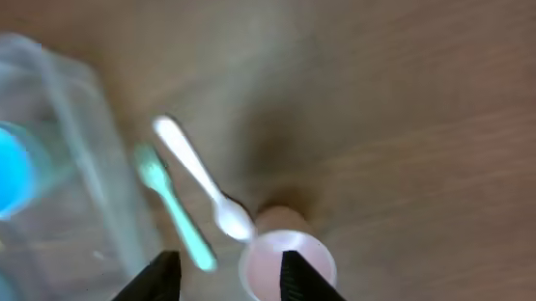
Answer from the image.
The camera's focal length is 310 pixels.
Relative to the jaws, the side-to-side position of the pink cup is 33 millimeters right.
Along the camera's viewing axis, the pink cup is 268 millimeters out.
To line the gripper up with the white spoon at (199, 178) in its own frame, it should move 28 millimeters left and 93 millimeters down.
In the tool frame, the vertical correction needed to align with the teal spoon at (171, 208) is 126 millimeters down.
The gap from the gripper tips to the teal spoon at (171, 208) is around 257 millimeters.
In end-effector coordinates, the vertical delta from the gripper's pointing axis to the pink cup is 130 millimeters down.
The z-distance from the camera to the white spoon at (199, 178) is 337 millimeters.
